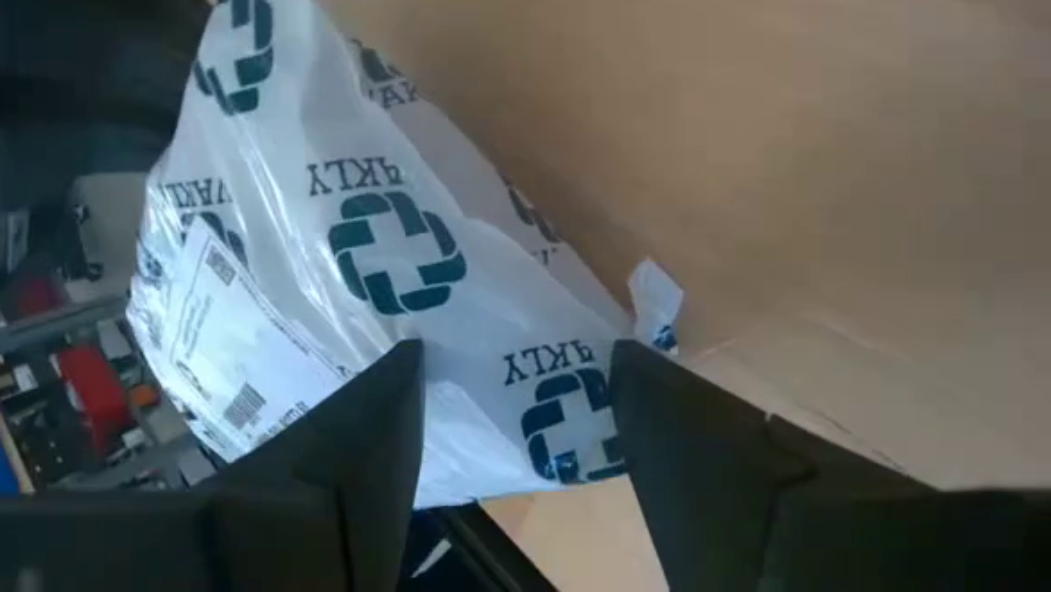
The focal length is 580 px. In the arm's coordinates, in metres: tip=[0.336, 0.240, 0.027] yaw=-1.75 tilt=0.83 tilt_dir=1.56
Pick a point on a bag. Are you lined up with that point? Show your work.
Bag: pixel (372, 269)
Spot straight below the gripper: (532, 366)
Gap right in the image ≈ -0.022 m
Gap up in the image ≈ 0.019 m
Image right, in the arm's axes = (cos(yaw), sin(yaw)) = (cos(-1.75), sin(-1.75)) = (-0.178, -0.984)
Image up, in the arm's axes = (-sin(yaw), cos(yaw)) = (0.984, -0.178)
Move = gap right × image right + gap up × image up = -0.022 × (-0.178, -0.984) + 0.019 × (0.984, -0.178) = (0.023, 0.018) m
Goal = tip + move = (0.336, 0.240) + (0.023, 0.018) = (0.359, 0.258) m
Length of the move = √(0.023² + 0.018²) = 0.029 m
Lined up (within 0.02 m)? 0.029 ≥ 0.02, so no
